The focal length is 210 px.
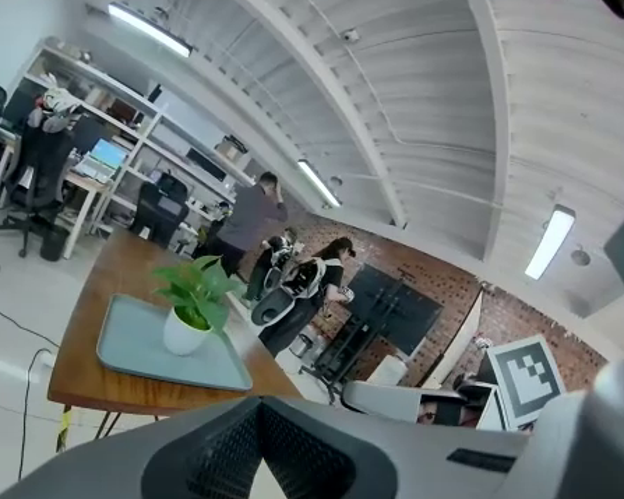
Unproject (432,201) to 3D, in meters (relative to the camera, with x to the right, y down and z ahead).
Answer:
(1.736, -0.707, 2.997)

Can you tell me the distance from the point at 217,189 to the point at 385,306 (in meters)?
2.865

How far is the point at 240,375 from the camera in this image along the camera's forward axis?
1.374ft

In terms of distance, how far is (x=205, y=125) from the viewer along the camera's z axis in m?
4.224

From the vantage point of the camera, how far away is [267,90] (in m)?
2.551

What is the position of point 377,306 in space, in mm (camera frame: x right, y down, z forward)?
(842, 695, 2605)

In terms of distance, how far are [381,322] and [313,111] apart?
9.143 ft

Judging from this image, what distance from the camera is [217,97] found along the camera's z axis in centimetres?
283.9

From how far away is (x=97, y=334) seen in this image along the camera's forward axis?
0.221m

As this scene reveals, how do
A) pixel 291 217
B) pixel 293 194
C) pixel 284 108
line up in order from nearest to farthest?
1. pixel 284 108
2. pixel 293 194
3. pixel 291 217

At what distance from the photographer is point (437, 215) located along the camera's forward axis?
125.03 inches

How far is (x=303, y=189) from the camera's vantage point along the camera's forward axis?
15.148 feet

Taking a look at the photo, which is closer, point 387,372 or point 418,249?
point 387,372

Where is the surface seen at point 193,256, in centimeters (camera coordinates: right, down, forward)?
(-157.3, 5.7, 252.3)

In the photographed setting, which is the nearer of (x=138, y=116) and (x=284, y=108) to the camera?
(x=284, y=108)

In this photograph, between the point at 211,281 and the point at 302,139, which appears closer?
the point at 211,281

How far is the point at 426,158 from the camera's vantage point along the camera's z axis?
2.357 metres

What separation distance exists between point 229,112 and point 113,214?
2441 mm

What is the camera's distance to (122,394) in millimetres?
171

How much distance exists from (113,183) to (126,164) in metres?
0.286

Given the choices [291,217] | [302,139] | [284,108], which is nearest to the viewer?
[284,108]

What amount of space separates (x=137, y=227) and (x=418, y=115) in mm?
2805

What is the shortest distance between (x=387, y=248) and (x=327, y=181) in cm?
177.8
